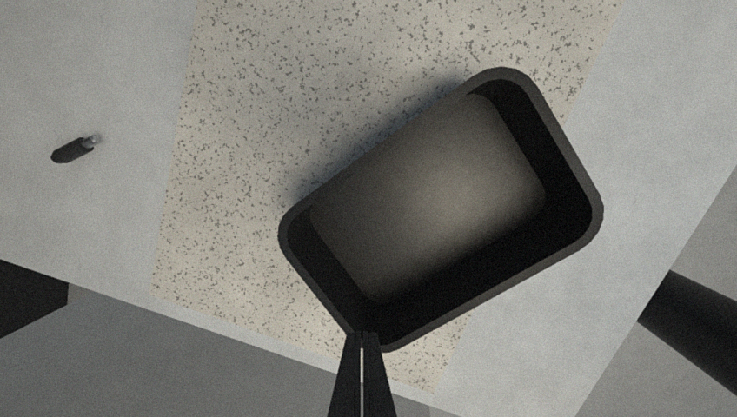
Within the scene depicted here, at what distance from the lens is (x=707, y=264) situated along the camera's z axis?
1058 millimetres

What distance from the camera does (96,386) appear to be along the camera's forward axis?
51.6 centimetres

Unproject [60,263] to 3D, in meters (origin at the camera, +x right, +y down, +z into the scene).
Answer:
(-0.333, 0.060, 0.319)

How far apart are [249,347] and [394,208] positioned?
0.621 meters

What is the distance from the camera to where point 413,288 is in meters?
0.287

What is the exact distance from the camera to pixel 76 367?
53.5 cm

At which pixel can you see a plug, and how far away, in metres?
(75,149), 0.272 metres

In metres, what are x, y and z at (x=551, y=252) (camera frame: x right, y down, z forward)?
(0.129, 0.031, 0.208)

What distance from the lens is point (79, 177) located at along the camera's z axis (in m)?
0.294

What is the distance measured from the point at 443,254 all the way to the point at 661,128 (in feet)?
0.673

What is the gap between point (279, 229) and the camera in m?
0.217

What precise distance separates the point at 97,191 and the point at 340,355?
0.298 meters

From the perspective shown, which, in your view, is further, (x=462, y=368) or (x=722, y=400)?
(x=722, y=400)

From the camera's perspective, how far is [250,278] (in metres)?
0.302

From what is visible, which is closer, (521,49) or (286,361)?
(521,49)

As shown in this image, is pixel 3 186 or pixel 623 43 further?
pixel 3 186

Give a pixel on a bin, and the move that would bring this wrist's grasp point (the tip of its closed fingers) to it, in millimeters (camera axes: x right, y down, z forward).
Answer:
(444, 212), offset (71, -47, 159)

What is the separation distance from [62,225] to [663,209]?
1.898 feet

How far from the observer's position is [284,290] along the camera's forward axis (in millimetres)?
302
